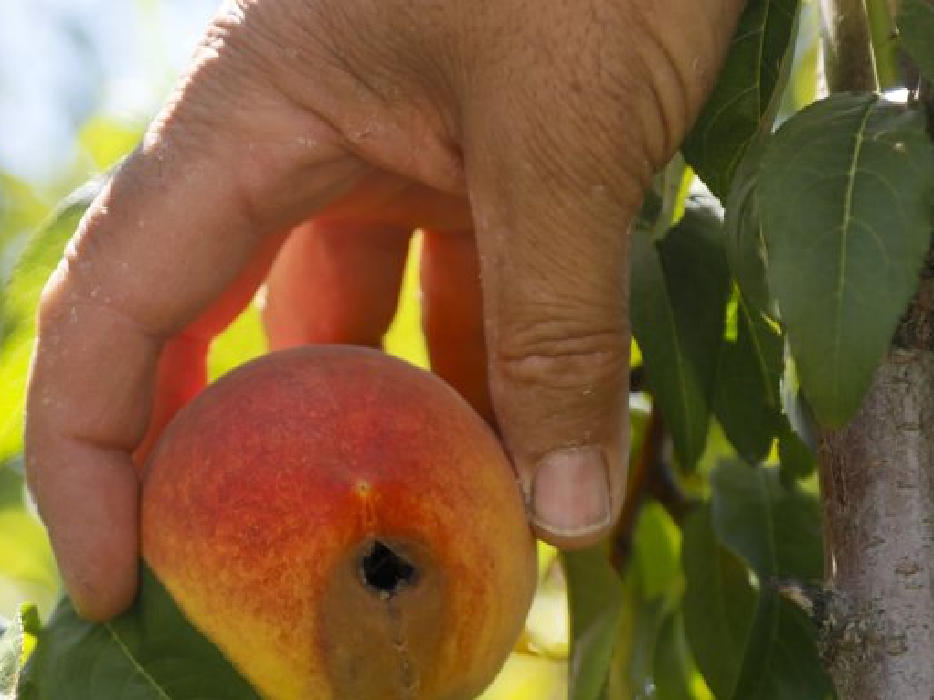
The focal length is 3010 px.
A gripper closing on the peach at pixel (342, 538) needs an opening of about 7 centimeters.
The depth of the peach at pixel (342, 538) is 56 centimeters.
